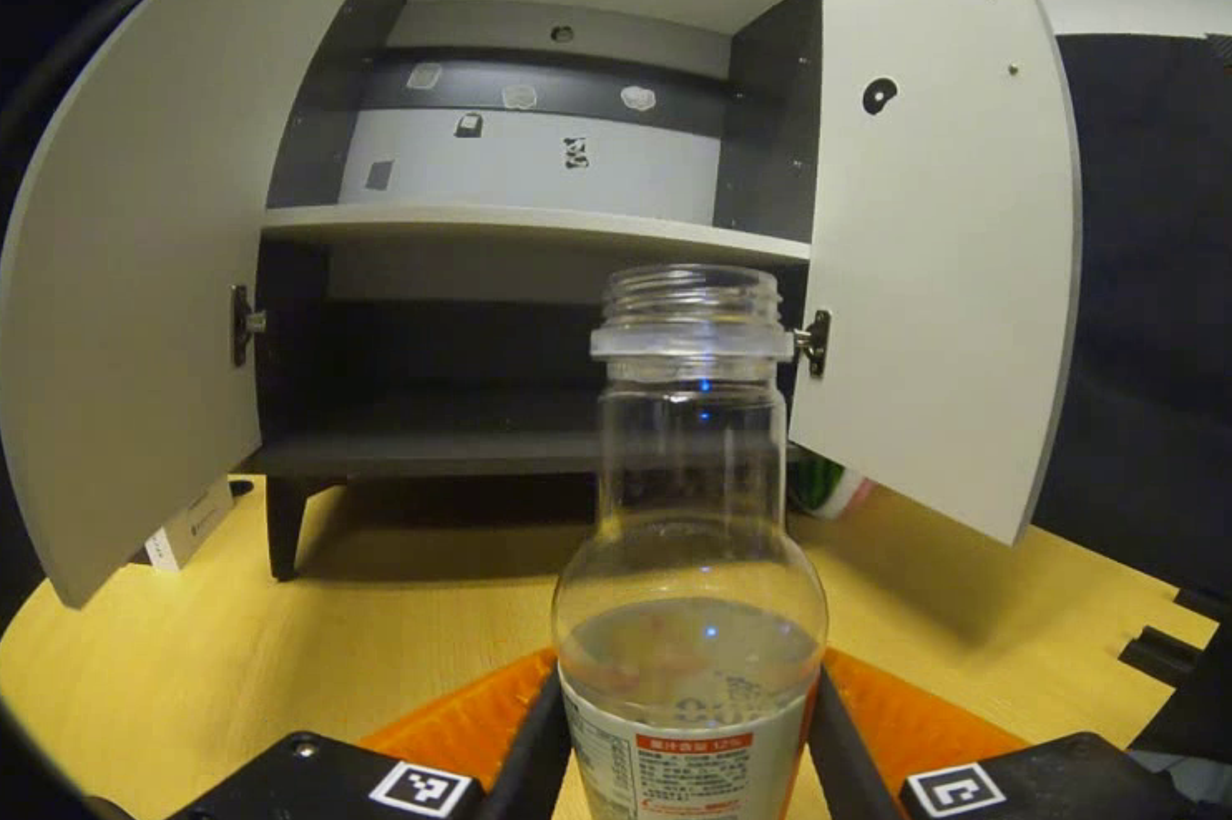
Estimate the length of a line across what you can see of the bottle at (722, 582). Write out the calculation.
Actual size ~ 5.9 cm
Edge pixels: (558, 582), (821, 582)
Size in the image = 821 - 558 = 263 px
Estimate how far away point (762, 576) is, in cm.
10.6
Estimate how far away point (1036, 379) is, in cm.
24.3
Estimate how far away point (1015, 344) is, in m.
0.256
